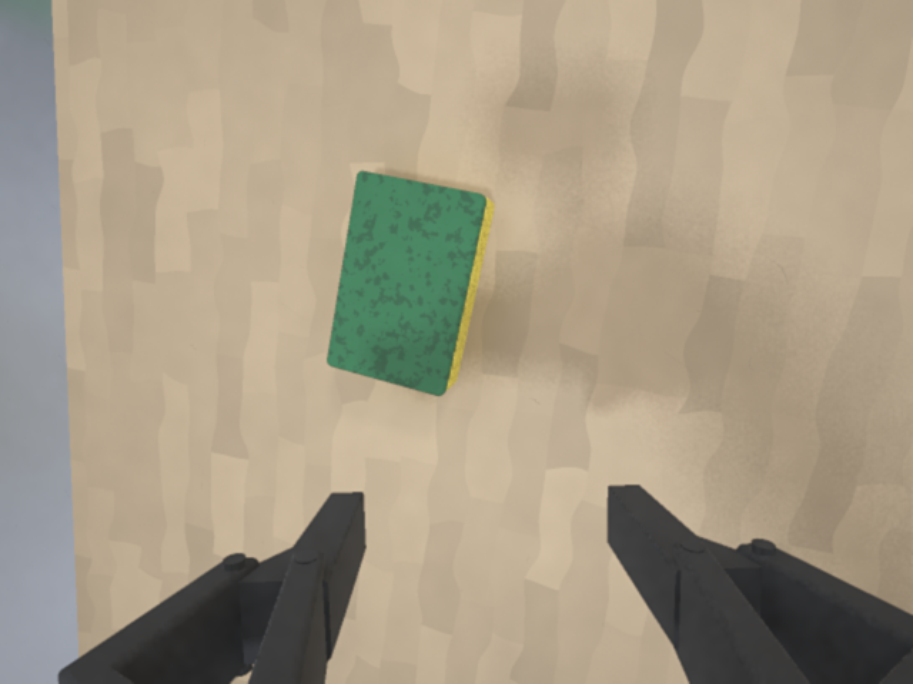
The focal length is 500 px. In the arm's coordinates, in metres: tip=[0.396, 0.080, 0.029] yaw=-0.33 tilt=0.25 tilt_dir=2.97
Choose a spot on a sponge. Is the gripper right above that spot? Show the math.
Sponge: pixel (408, 281)
Spot straight below the gripper: (520, 421)
Gap right in the picture ≈ -0.044 m
Gap up in the picture ≈ 0.067 m
Picture right, in the arm's axes = (cos(yaw), sin(yaw)) = (cos(-0.33), sin(-0.33)) = (0.946, -0.324)
Picture up, in the arm's axes = (-sin(yaw), cos(yaw)) = (0.324, 0.946)
Move = gap right * picture right + gap up * picture up = -0.044 * (0.946, -0.324) + 0.067 * (0.324, 0.946) = (-0.020, 0.078) m
New position = tip + move = (0.396, 0.080) + (-0.020, 0.078) = (0.376, 0.158) m
Length of the move = sqrt((-0.020)^2 + 0.078^2) = 0.081 m
Lined up (within 0.02 m)? 0.081 >= 0.02, so no
